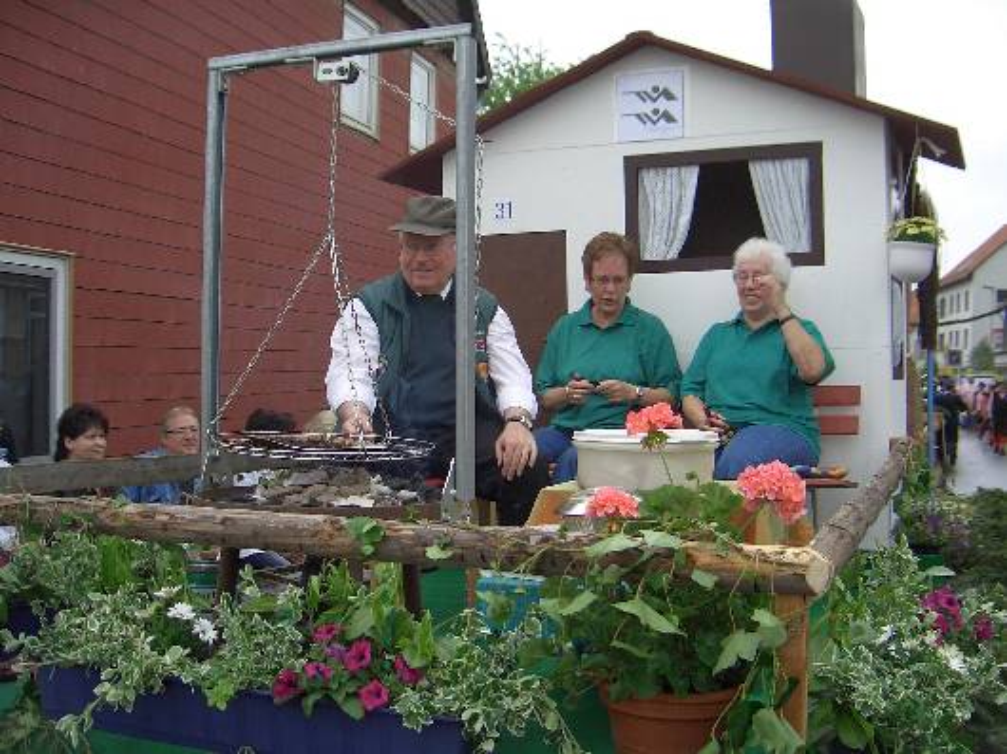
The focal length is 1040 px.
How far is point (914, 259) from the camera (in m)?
4.387
